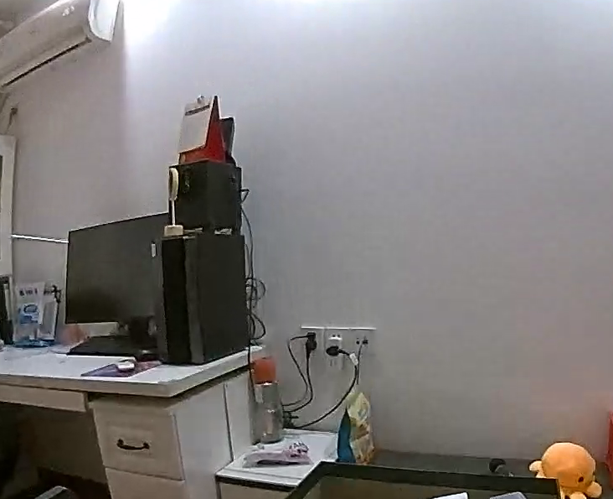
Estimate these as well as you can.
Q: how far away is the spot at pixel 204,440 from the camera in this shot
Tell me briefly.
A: Somewhere near 1.31 meters.
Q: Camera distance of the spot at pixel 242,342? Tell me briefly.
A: 1.62 meters, roughly.
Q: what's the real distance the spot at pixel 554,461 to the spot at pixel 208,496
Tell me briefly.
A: I get 0.93 meters.
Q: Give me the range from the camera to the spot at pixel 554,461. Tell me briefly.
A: That's 1.08 meters.
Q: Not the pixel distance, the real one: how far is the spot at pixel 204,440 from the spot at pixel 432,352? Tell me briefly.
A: Somewhere around 0.71 meters.
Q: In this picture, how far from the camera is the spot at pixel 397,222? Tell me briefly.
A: The depth is 1.54 meters.
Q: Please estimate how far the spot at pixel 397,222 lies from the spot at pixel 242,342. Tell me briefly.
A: The distance is about 0.61 meters.
